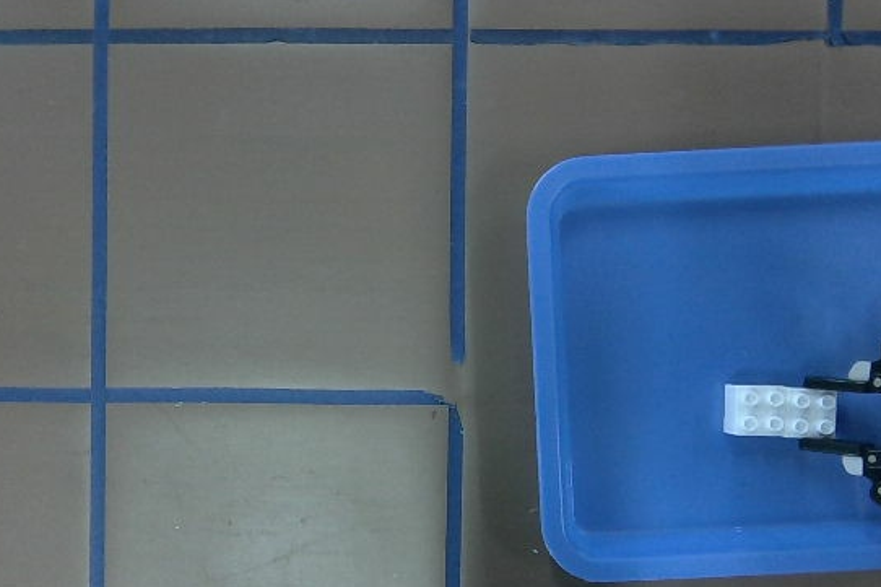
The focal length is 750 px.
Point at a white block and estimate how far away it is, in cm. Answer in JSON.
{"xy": [761, 412], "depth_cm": 48.0}
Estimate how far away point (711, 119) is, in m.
0.499
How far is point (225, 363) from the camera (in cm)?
50.8
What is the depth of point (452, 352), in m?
0.504
